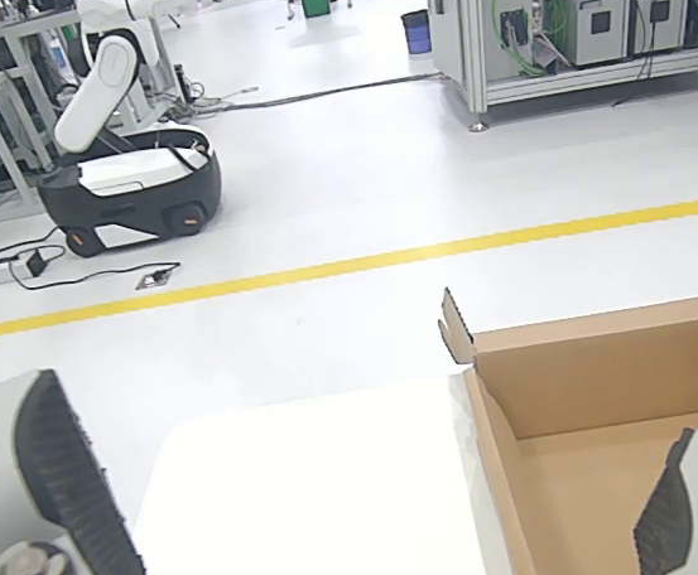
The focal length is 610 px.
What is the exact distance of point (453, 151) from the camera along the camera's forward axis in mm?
2817

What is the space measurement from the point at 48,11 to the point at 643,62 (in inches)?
108.40

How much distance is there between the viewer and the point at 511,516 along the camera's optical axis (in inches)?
10.46

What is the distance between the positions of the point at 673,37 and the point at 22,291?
307.6 centimetres

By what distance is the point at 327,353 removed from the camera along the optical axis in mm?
1726

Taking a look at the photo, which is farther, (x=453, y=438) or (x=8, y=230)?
(x=8, y=230)

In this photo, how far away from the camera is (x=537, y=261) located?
1936 mm

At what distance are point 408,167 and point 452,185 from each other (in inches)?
12.18

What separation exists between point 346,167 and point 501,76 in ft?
2.85

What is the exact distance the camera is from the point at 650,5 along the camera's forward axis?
285.6 cm

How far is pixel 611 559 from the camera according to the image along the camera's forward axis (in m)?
0.30

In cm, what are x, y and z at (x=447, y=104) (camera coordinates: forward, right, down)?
(340.9, 52.5, -96.1)

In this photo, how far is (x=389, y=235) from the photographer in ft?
7.43

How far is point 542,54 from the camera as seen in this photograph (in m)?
3.04

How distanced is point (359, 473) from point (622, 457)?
0.17 metres

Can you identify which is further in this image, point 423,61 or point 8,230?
point 423,61

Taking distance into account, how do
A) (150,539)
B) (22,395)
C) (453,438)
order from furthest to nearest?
(453,438) > (150,539) > (22,395)

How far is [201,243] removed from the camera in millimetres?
2510

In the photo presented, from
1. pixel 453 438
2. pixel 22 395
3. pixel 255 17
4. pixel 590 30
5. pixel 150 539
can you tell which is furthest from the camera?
pixel 255 17

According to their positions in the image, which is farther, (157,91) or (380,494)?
(157,91)

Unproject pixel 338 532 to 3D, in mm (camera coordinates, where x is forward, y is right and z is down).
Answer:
(361, -7, 153)

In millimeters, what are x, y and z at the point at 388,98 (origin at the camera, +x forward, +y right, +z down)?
(3678, 226, -1059)

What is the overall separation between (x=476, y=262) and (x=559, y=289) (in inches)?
12.08
